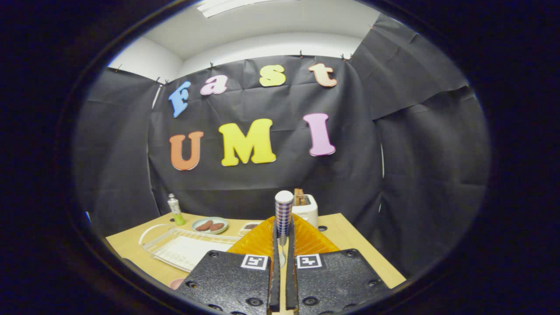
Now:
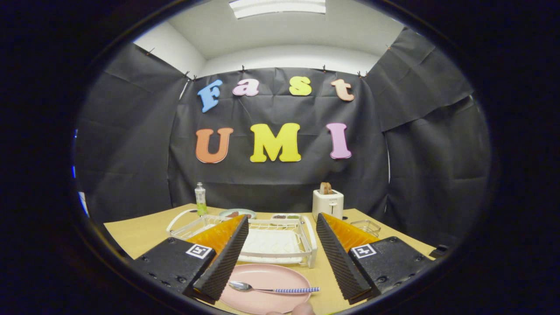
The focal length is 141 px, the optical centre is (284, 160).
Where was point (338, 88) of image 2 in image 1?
[318, 73]
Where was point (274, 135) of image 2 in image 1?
[244, 135]
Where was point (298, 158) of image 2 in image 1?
[273, 158]
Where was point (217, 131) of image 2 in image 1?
[188, 135]
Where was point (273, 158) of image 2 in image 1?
[245, 160]
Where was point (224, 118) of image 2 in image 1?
[194, 121]
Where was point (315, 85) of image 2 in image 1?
[290, 73]
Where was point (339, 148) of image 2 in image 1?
[320, 144]
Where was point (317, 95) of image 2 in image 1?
[292, 83]
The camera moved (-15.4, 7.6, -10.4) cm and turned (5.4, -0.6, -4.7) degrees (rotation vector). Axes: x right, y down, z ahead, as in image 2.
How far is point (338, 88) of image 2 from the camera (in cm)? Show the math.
Same point in image 1: (318, 73)
Lens distortion: too large to triangulate
Depth by eye ≈ 101.7 cm
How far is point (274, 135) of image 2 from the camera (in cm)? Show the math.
Same point in image 1: (244, 135)
Lens distortion: too large to triangulate
Depth by eye ≈ 94.7 cm
